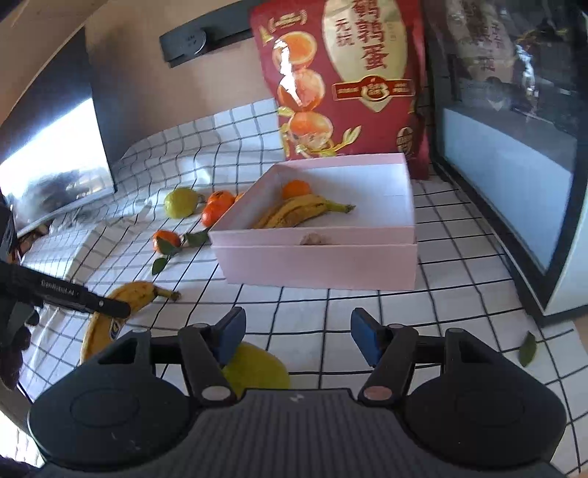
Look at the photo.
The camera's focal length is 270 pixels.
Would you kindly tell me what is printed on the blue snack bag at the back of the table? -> The snack bag is red rather than blue, and it shows orange fruit and Chinese characters.
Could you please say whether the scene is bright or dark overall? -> Bright
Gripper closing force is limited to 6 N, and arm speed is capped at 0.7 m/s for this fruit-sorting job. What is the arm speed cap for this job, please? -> 0.7 m/s
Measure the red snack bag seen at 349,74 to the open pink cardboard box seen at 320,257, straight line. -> About 279mm apart.
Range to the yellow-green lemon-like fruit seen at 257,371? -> I'd say 138mm.
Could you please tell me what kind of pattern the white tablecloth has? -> Grid
